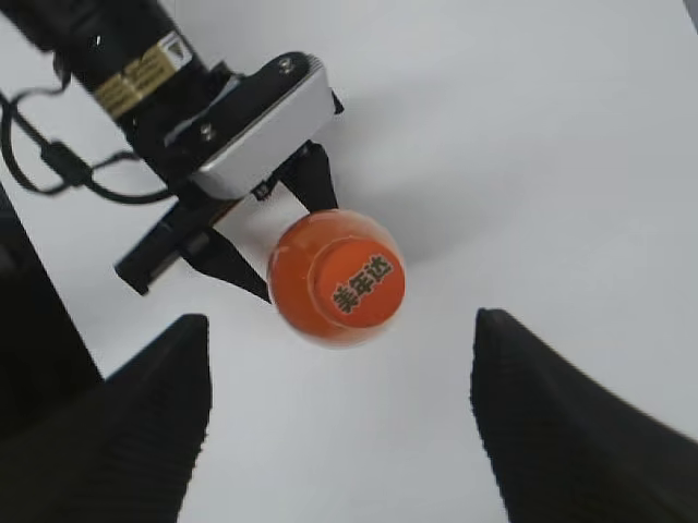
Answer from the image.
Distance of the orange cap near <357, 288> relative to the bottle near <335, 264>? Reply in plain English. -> Roughly 11 millimeters.
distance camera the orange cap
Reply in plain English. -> Maybe 171 millimeters.
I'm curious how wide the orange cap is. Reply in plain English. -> Looks like 31 millimeters.
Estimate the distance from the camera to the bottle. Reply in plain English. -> That's 173 millimeters.
